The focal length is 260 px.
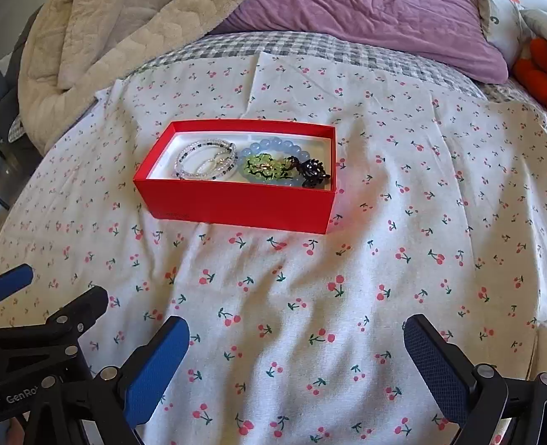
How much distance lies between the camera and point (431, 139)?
0.932 ft

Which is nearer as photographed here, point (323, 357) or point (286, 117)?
point (323, 357)

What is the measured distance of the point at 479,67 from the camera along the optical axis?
40.6 cm

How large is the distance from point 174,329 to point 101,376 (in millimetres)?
40

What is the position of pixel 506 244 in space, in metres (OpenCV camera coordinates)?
(0.260, 0.018, 0.200)

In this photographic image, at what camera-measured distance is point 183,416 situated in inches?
5.68

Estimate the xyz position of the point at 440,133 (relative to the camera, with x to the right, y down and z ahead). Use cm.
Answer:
(23.1, -13.1, 29.2)

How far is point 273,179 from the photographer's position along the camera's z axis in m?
0.215

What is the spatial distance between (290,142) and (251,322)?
0.552 feet

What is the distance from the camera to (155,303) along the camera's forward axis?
0.202m

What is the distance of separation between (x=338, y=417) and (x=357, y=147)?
27.3 cm

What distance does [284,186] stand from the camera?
0.192 meters

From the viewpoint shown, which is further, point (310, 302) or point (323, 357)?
point (310, 302)

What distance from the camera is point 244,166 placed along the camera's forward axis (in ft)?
0.728

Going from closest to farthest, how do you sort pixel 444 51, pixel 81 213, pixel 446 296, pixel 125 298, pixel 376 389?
pixel 376 389, pixel 446 296, pixel 125 298, pixel 81 213, pixel 444 51

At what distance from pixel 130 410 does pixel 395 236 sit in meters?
0.237

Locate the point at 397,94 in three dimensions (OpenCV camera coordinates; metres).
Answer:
(0.186, -0.205, 0.331)

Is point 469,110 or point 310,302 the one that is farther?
point 469,110

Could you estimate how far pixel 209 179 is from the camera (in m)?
0.226

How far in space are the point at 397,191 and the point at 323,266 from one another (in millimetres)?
122

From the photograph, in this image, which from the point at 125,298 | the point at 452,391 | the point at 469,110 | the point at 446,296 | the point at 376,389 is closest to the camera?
the point at 452,391

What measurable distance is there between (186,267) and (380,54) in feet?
1.657

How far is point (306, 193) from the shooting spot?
0.193m
